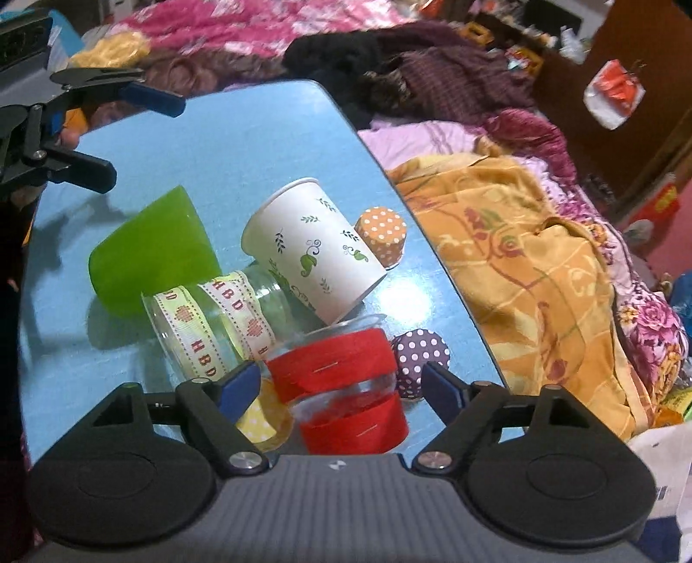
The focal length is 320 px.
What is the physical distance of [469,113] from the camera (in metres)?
0.920

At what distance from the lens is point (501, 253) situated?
512mm

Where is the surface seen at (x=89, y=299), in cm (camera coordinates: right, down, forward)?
(-21.6, 0.7, 21.4)

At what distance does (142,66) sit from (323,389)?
3.129 ft

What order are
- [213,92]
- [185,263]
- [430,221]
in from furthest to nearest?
[213,92] → [430,221] → [185,263]

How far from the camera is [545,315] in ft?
1.499

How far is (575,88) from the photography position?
1419 millimetres

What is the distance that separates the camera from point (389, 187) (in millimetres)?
311

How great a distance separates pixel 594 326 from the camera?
56.4cm

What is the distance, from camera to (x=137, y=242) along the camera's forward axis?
0.169 m

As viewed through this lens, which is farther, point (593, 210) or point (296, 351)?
point (593, 210)

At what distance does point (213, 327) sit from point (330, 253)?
0.278ft

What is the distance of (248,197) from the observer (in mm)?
284

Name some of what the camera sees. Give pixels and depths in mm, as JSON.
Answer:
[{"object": "red-banded cup", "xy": [346, 390], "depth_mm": 151}]

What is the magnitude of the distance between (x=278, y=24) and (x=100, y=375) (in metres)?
1.502

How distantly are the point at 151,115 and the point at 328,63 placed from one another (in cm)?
73.3

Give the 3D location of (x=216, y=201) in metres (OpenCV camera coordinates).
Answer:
(-0.117, -0.083, 0.276)

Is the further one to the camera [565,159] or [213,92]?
[565,159]
